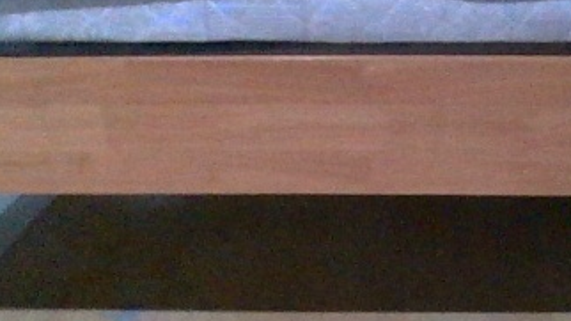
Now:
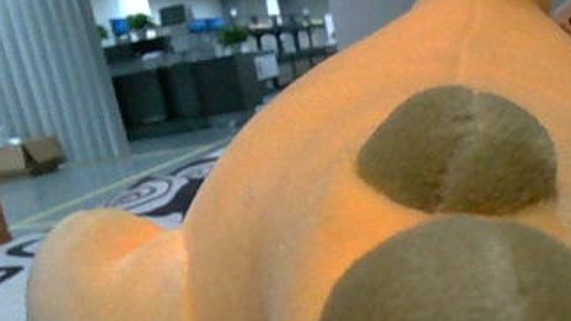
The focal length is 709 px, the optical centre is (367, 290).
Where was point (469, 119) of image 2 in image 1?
moved
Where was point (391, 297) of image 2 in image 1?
moved
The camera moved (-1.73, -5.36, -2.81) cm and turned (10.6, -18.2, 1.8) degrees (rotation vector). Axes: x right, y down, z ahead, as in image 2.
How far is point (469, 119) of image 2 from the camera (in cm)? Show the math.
Same point in image 1: it moved, so can't triangulate
Estimated depth: about 6.7 cm
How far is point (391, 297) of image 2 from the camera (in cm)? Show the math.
Same point in image 1: it moved, so can't triangulate
Estimated depth: about 5.5 cm
